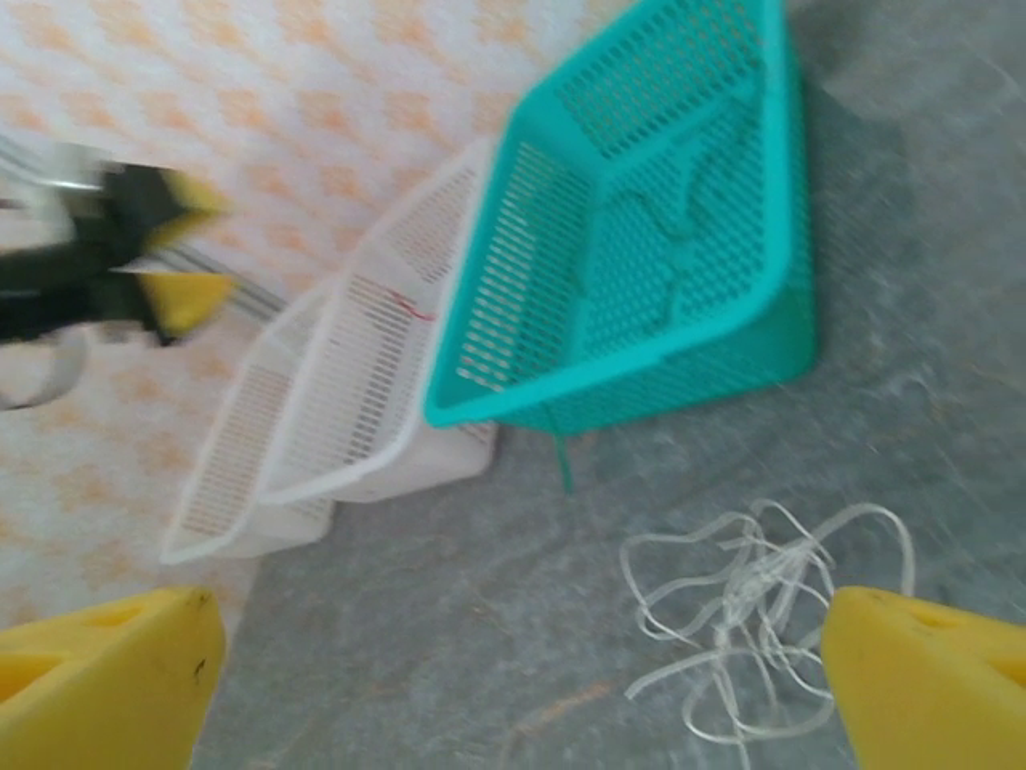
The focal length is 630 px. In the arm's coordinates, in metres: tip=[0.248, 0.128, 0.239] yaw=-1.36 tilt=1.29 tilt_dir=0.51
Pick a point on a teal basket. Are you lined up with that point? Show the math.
Teal basket: at (635, 284)
Where the gripper would land, going straight down: below the picture
Error right in the picture ≈ -0.102 m
Error up in the picture ≈ 0.343 m
Picture right, in the arm's axes = (cos(yaw), sin(yaw)) = (cos(-1.36), sin(-1.36)) = (0.209, -0.978)
Picture up, in the arm's axes = (-sin(yaw), cos(yaw)) = (0.978, 0.209)
Move = error right × picture right + error up × picture up = -0.102 × (0.209, -0.978) + 0.343 × (0.978, 0.209) = (0.314, 0.171) m
New position = tip + move = (0.248, 0.128) + (0.314, 0.171) = (0.562, 0.299) m
Distance to move = √(0.314² + 0.171²) = 0.358 m
Lined up (within 0.02 m)? 0.358 ≥ 0.02, so no
